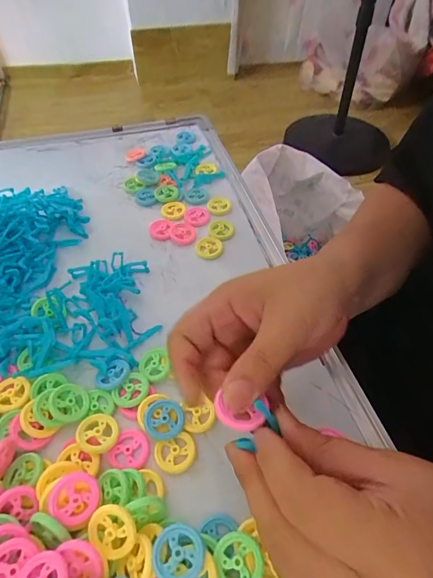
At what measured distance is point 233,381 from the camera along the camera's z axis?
0.653ft

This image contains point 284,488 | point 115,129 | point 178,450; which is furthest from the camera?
point 115,129

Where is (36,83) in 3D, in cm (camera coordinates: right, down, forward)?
(-102.9, -117.5, 210.8)

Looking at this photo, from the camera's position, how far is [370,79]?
160.2 centimetres

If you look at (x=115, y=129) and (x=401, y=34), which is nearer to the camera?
(x=115, y=129)

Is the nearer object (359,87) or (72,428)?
(72,428)

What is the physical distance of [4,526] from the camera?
214 mm

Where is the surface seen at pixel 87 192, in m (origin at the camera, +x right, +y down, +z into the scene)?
(-0.167, -0.125, 0.477)

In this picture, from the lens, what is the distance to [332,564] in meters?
0.142

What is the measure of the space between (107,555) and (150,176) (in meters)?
0.404

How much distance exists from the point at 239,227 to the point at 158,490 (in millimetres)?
281

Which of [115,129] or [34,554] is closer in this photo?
[34,554]

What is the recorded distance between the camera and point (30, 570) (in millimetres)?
203

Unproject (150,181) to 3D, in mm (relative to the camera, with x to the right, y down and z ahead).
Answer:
(-86, -139, 475)

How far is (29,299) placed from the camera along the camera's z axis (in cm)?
35.4

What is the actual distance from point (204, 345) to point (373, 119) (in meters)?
1.882

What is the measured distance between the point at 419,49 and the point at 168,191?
6.086ft

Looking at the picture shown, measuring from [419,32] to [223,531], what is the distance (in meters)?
2.150

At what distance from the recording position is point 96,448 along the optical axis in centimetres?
26.0

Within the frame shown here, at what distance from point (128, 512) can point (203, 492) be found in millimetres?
60

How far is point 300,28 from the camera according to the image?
2.008m

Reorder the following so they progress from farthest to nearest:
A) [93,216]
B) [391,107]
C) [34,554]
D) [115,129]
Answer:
1. [391,107]
2. [115,129]
3. [93,216]
4. [34,554]

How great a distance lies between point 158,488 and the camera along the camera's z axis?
25.6 centimetres
